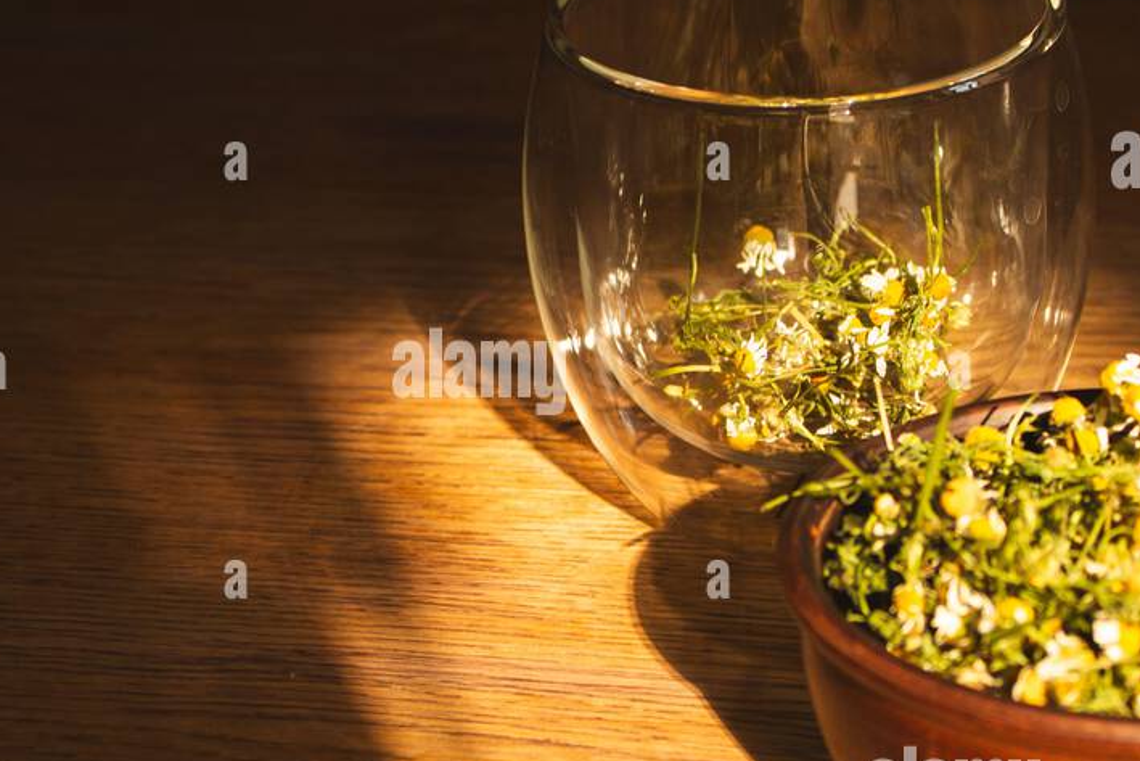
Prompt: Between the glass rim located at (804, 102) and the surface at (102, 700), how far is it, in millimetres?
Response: 141 mm.

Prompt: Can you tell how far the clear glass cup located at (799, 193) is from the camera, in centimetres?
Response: 51.8 cm.

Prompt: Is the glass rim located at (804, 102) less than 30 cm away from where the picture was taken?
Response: Nope.

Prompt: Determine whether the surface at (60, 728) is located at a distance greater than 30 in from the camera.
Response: Nope.

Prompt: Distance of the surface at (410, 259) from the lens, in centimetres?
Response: 65.3 cm.

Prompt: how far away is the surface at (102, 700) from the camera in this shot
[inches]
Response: 20.0 in.

